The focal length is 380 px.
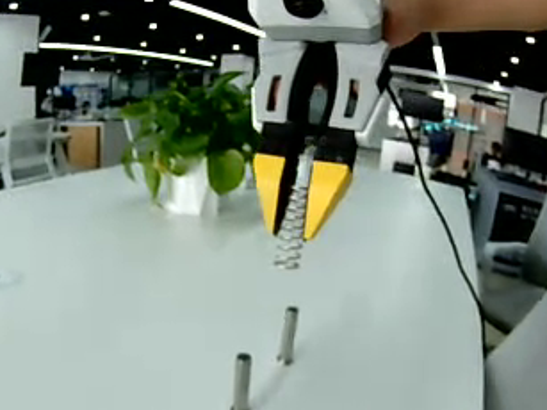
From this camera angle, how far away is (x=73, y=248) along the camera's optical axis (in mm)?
549

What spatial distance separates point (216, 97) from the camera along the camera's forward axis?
694 millimetres

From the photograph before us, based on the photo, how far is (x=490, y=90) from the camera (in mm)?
5703

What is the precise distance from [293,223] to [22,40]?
247.42 inches

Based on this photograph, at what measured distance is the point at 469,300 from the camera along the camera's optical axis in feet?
1.675

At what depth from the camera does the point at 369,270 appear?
588 millimetres

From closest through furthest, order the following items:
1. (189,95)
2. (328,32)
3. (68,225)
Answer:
1. (328,32)
2. (68,225)
3. (189,95)

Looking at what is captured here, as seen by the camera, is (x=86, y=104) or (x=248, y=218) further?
(x=86, y=104)

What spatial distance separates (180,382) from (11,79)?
19.721 feet

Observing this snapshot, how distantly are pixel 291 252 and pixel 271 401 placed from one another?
144 mm

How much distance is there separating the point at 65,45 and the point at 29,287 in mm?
6562

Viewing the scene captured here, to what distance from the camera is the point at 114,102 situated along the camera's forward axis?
19.630 ft

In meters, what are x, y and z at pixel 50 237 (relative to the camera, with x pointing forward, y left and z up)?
(0.580, 0.389, -0.047)

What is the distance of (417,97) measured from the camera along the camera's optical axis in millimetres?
4212

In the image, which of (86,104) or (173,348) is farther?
(86,104)

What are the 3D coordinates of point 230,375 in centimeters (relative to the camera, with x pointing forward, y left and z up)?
(31.1, 3.7, -15.1)

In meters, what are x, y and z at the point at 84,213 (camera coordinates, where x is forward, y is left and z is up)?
(0.730, 0.397, -0.007)

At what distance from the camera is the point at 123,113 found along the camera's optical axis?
2.614 feet

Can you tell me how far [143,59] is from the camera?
6.077m

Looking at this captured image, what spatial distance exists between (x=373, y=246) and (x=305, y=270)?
20.1cm

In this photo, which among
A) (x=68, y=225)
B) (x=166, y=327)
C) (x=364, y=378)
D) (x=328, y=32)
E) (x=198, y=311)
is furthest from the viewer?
(x=68, y=225)

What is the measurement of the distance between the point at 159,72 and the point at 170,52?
0.401 metres

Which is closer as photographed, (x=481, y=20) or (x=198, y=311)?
(x=481, y=20)
